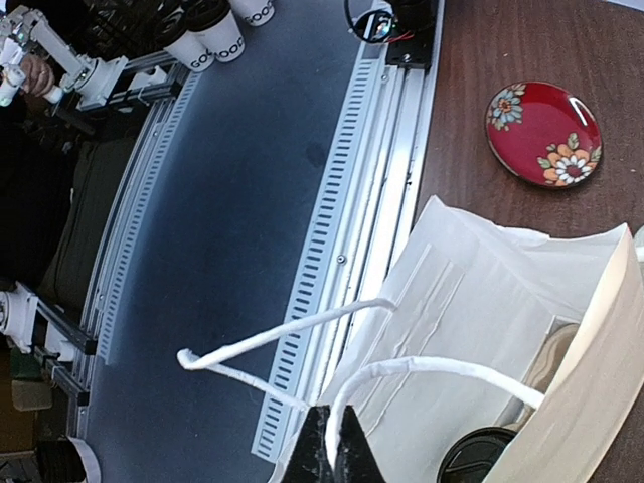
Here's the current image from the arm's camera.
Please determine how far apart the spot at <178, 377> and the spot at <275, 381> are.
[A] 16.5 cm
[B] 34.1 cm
[A] 16.5 cm
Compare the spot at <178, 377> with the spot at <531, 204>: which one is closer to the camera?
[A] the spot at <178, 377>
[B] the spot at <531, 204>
[B] the spot at <531, 204>
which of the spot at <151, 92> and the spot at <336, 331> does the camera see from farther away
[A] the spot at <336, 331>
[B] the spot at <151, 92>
[B] the spot at <151, 92>
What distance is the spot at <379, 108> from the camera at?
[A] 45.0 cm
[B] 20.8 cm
[A] 45.0 cm
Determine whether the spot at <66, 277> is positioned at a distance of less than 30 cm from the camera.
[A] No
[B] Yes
[A] No
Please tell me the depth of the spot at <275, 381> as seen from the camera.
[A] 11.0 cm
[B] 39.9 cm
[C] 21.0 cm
[B] 39.9 cm
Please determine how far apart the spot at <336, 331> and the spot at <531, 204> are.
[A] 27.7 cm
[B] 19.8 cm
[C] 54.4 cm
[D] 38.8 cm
[A] 27.7 cm
